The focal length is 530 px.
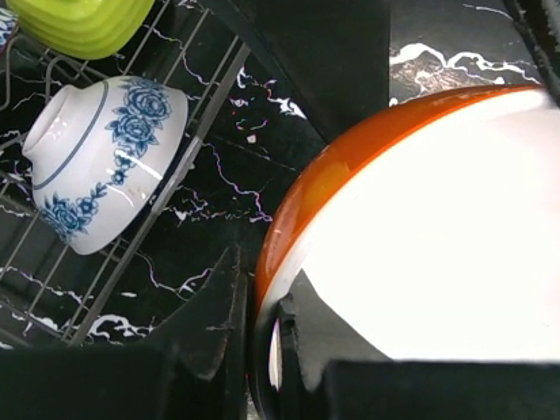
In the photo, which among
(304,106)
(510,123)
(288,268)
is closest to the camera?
(288,268)

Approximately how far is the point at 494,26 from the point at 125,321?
1.162ft

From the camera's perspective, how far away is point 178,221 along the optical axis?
38.3 centimetres

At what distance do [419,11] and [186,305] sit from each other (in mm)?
375

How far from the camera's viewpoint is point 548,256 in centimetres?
15.6

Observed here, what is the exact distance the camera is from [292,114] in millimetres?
395

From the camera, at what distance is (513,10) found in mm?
96

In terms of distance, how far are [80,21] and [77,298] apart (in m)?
0.192

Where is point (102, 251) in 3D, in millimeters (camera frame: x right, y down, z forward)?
(-128, 30, 379)

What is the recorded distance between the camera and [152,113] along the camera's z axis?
0.942ft

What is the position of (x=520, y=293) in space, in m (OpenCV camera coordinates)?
(0.072, 0.025, 0.159)

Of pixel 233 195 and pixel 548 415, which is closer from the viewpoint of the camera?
pixel 548 415

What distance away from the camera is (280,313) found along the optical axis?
105mm

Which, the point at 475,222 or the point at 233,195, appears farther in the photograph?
the point at 233,195

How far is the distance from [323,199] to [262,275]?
24 millimetres

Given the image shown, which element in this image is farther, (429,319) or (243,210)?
(243,210)

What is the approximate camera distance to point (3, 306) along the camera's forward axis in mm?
374

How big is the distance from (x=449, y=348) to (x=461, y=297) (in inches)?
0.63

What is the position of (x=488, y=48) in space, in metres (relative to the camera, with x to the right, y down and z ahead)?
(0.161, -0.125, 0.403)

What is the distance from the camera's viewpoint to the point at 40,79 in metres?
0.400

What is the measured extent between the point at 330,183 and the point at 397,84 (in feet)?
1.038

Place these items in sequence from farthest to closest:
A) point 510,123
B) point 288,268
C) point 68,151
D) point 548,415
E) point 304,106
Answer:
point 68,151 → point 304,106 → point 510,123 → point 288,268 → point 548,415

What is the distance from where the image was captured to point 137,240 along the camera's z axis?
37.7cm
